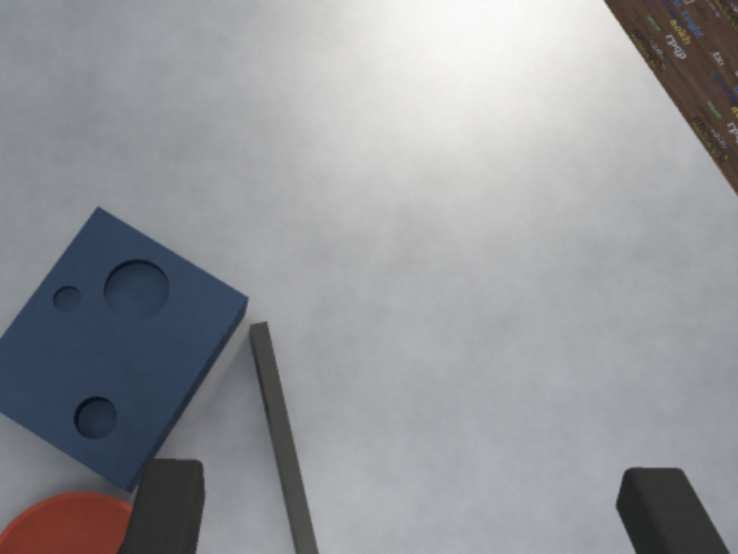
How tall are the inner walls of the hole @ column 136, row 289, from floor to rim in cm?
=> 0.8
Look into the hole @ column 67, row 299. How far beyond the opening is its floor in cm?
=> 0.6
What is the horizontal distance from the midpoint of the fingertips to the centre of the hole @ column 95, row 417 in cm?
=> 10.0
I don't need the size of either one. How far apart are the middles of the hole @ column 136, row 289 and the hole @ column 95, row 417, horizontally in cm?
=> 7.2
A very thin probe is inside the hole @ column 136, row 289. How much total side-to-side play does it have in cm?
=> 3.5
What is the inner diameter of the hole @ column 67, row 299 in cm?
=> 1.5
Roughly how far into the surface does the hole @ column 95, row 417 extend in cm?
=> 1.6
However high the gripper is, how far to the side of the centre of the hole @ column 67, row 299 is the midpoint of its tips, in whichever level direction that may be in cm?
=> 15.4
